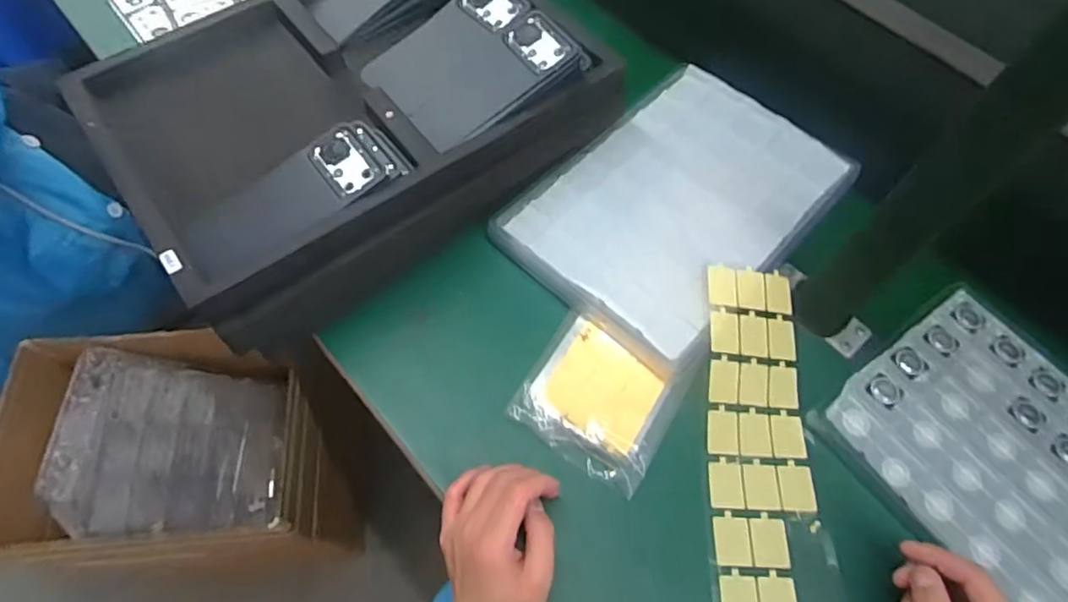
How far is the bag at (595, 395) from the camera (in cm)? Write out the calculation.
Opposite edges: (530, 371), (655, 454)
Physical size ~ 12.5 cm
Size in pixels = sqrt((655 - 530)**2 + (454 - 371)**2) = 150 px
Focal length ~ 590 px
Depth = focal length * physical size / size in pixels = 590 * 12.5 / 150 = 49.2 cm
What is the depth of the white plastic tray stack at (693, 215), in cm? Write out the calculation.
Opposite edges: (762, 104), (568, 306)
Physical size ~ 27.6 cm
Size in pixels = sqrt((762 - 568)**2 + (306 - 104)**2) = 280 px
Depth = focal length * physical size / size in pixels = 590 * 27.6 / 280 = 58.2 cm
